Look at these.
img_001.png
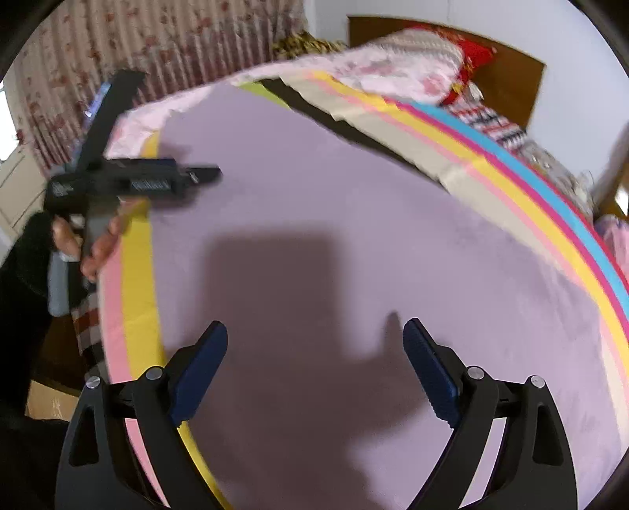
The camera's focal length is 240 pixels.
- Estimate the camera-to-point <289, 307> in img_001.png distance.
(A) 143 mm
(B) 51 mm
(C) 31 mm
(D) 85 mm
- A
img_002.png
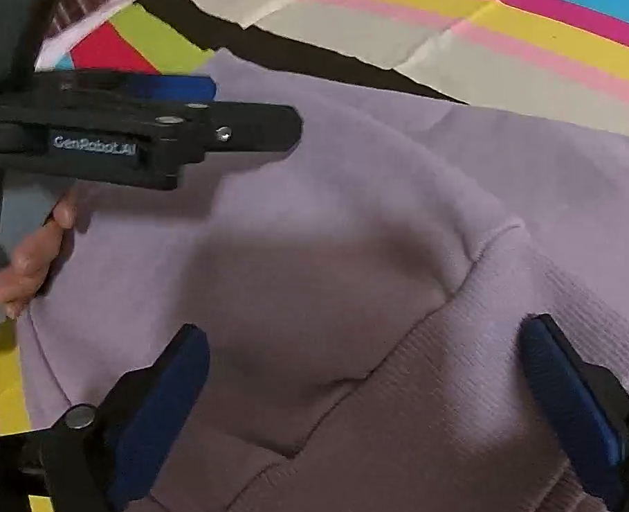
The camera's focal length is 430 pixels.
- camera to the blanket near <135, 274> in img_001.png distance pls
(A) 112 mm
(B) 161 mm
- B
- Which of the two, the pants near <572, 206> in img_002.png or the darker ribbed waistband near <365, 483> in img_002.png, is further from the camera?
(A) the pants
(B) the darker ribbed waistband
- A
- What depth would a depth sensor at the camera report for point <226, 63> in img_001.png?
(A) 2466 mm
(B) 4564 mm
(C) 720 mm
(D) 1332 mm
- D
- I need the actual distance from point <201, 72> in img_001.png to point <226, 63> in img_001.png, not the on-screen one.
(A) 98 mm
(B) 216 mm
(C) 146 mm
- B
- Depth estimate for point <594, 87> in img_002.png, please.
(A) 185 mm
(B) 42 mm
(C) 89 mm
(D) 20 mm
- A
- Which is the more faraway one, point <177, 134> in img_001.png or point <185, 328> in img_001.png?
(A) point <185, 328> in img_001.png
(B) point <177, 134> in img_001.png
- B
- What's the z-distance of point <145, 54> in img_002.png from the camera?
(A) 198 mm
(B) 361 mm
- B
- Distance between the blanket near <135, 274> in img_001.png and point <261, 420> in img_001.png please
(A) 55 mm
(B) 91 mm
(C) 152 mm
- C
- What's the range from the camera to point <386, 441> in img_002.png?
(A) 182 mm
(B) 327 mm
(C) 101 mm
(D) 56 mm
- C
